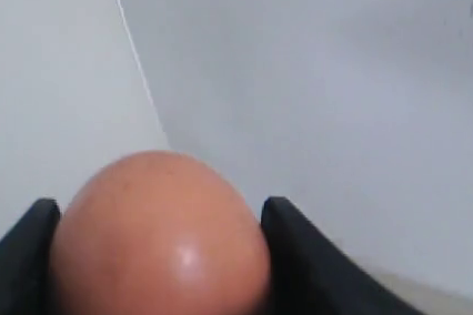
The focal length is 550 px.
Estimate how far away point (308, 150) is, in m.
0.656
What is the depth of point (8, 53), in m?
0.741
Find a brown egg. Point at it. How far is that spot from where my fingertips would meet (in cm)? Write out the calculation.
Where the fingertips would meet: at (161, 236), depth ≈ 12.0 cm
Brown egg: at (159, 257), depth ≈ 8.7 cm
Ahead = object depth − fingertip depth = 8.7 − 12.0 = -3.3 cm
Right of the fingertips ≈ 0.0 cm
Down from the fingertips ≈ -0.5 cm
Distance = √(ahead² + right² + down²) = √((-3.3)² + 0.0² + (-0.5)²) = 3.3 cm
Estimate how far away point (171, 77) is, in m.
0.819
